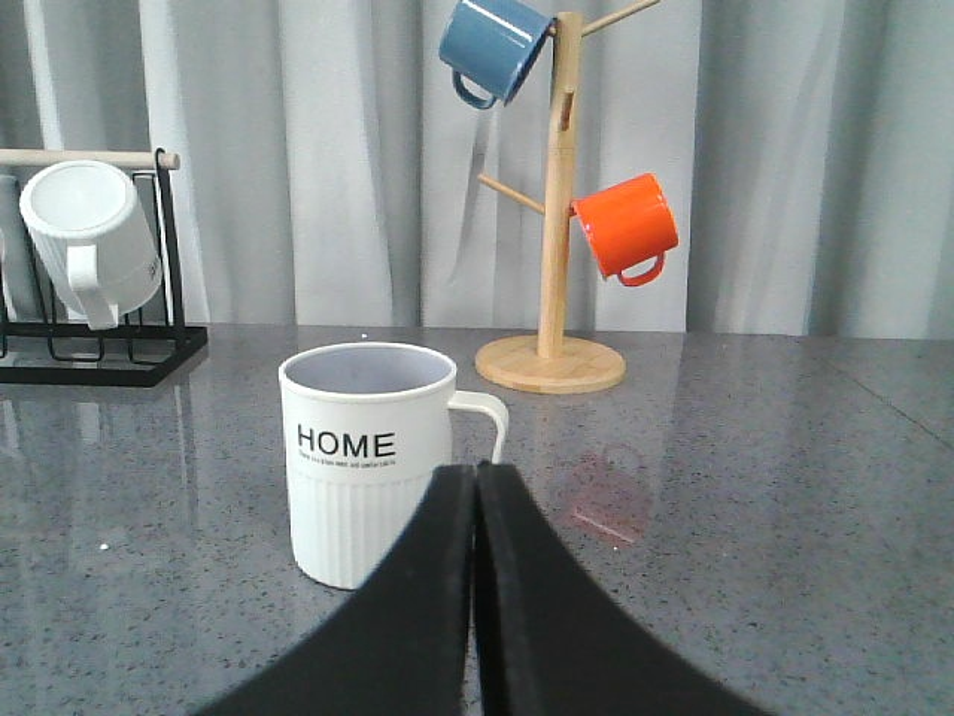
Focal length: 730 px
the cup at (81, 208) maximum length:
11.9 cm
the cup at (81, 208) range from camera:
54.2 cm
